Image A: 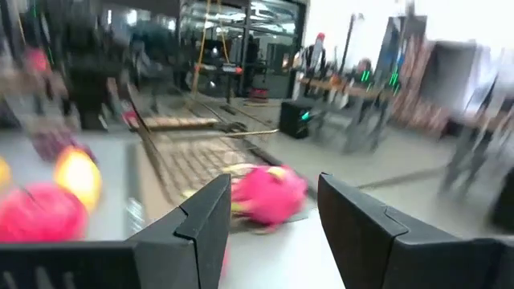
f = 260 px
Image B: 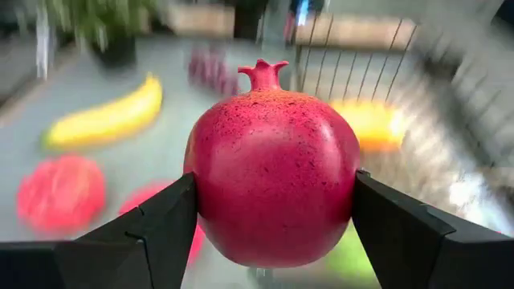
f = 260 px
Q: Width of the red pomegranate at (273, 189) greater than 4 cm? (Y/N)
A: Y
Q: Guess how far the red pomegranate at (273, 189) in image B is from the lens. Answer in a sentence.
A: The camera depth at the red pomegranate at (273, 189) in image B is 8.8 cm.
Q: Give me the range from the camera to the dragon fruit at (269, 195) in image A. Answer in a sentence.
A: Relative to the camera, the dragon fruit at (269, 195) in image A sits at a depth of 36.3 cm.
